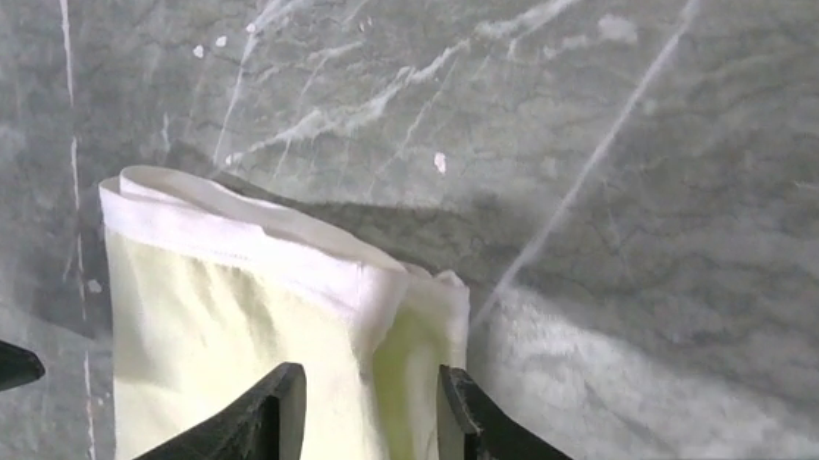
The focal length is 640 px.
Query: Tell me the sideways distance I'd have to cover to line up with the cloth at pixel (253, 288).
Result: 0.041 meters to the left
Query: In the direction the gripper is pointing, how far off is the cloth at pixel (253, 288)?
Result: Roughly 0.055 meters
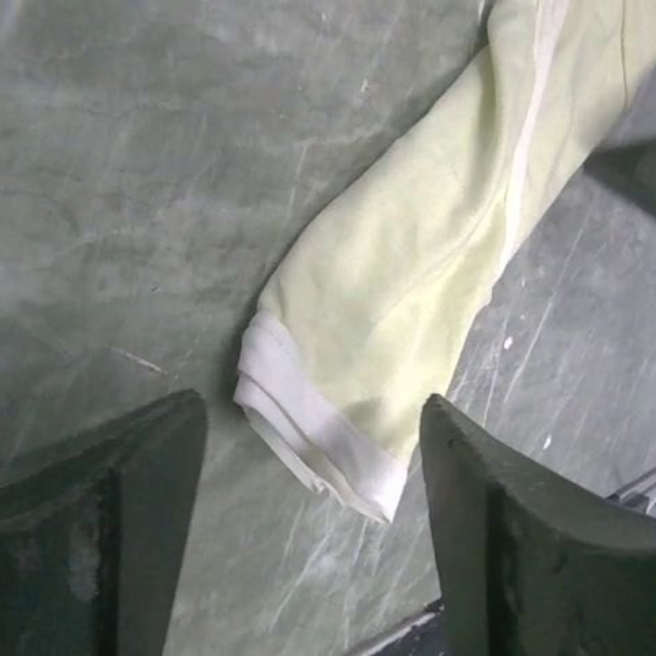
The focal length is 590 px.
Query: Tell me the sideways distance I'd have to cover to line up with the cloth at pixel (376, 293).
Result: 0.018 meters to the right
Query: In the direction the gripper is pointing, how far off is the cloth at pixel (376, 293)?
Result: Roughly 0.036 meters
